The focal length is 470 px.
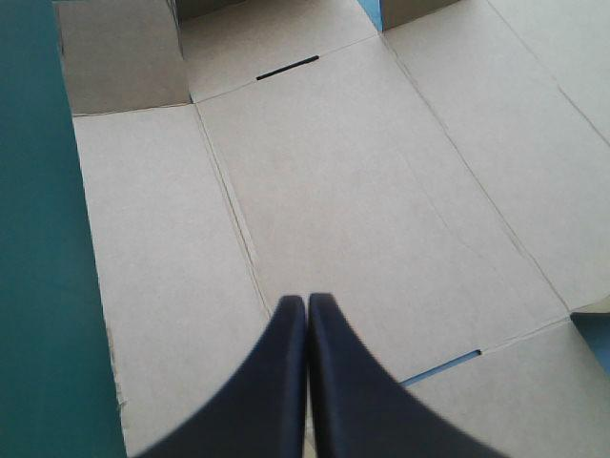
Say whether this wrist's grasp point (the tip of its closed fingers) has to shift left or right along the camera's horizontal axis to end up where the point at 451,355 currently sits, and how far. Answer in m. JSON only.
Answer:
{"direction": "right", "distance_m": 0.094}

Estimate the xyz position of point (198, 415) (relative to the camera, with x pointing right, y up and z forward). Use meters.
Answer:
(-0.015, -0.030, 0.069)

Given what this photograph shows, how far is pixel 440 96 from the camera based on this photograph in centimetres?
39.6

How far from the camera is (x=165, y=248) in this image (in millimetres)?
360

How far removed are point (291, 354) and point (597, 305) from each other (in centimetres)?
29.0

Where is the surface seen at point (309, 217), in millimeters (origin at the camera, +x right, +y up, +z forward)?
(6, -9, 359)

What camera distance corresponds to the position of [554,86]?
0.387m

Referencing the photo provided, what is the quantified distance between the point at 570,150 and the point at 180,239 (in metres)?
0.303

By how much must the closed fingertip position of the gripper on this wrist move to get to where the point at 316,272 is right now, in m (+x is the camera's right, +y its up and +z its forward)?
(0.010, -0.016, 0.217)

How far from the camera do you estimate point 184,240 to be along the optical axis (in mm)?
362

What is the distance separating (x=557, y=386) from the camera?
11.25 inches

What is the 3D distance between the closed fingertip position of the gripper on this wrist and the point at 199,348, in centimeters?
22.3

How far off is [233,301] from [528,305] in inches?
7.76

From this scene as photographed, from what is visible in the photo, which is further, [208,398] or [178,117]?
[178,117]

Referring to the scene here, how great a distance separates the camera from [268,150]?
1.287ft

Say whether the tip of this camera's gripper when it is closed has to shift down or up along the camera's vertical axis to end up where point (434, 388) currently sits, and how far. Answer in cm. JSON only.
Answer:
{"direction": "down", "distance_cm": 8.2}

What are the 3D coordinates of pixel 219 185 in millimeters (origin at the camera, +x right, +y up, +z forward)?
(-66, 16, 382)

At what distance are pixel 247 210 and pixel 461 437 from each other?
0.314 metres

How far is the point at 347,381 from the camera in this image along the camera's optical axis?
0.078 m

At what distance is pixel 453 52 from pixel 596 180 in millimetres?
159

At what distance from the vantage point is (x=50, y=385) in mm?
323

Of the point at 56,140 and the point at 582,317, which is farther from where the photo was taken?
the point at 56,140

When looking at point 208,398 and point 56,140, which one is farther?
point 56,140

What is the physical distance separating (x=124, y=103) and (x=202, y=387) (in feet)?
0.844

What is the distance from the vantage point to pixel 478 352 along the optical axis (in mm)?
300
